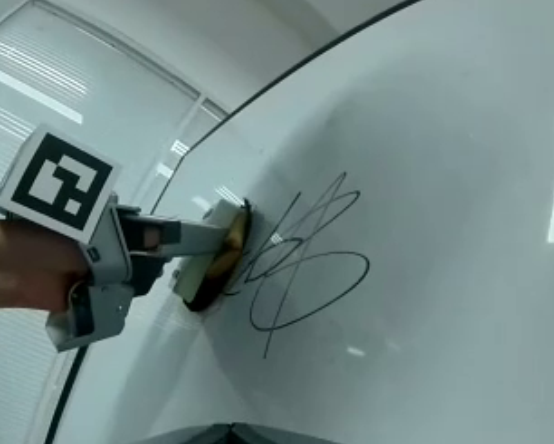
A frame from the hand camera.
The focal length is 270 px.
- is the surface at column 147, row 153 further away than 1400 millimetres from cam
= no
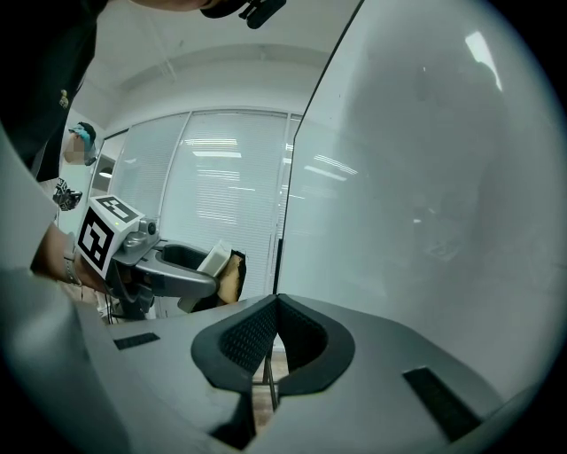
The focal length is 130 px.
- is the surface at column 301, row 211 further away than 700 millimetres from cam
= no
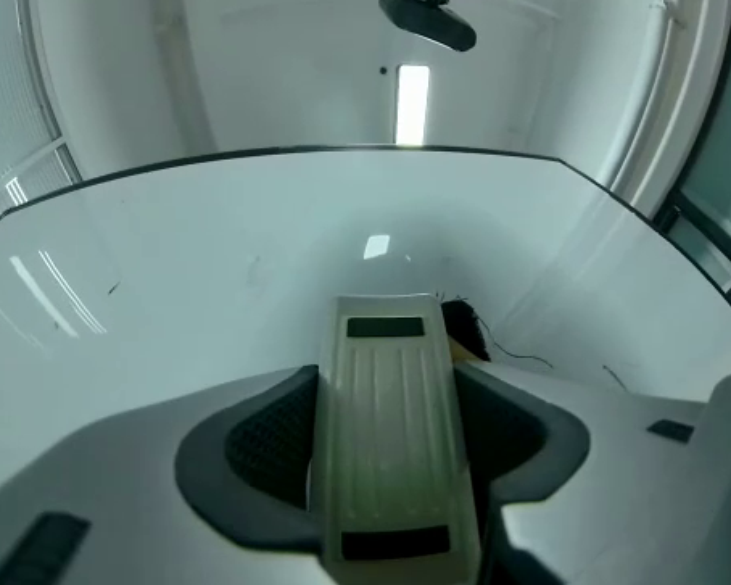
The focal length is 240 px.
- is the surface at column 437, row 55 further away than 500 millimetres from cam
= yes
